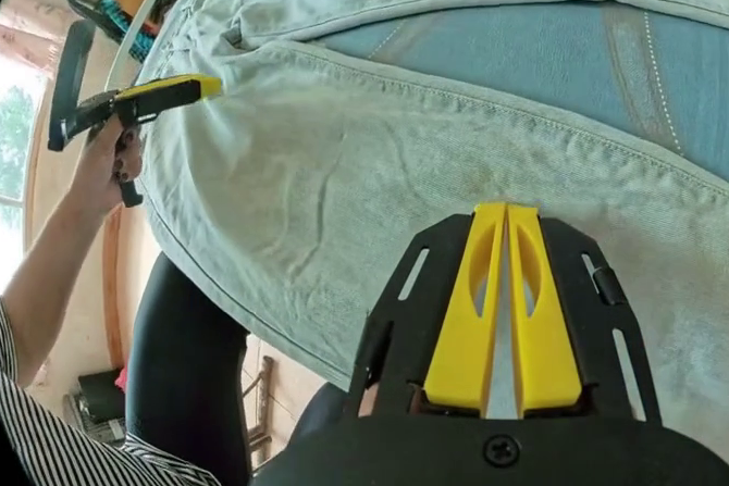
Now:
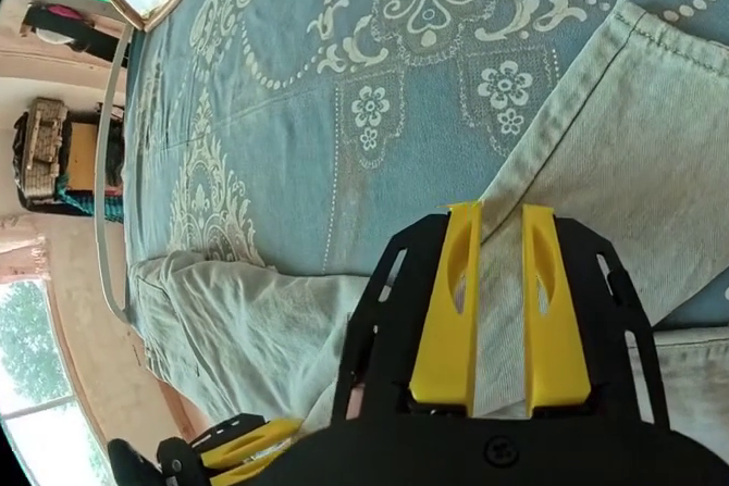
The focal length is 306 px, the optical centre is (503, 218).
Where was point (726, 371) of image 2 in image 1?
out of view
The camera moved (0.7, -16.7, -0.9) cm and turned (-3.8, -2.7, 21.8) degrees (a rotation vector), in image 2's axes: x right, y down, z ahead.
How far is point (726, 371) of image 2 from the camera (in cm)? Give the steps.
Match in image 1: out of view, so can't triangulate
Depth by eye ~ 16.9 cm
